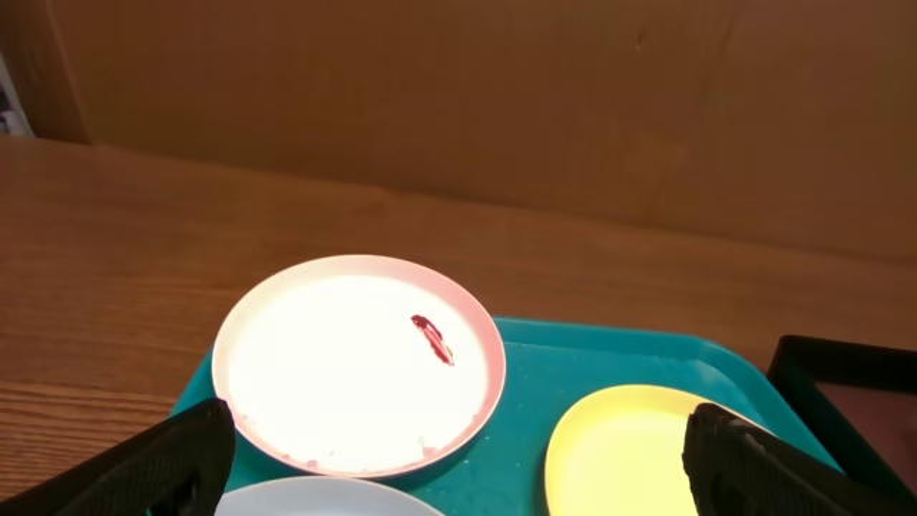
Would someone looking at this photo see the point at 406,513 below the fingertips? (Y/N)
Y.
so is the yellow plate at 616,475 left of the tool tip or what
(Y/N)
N.
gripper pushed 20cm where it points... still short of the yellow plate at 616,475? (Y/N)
N.
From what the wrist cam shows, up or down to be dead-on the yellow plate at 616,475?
Down.
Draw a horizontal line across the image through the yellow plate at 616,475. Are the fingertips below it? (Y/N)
N.
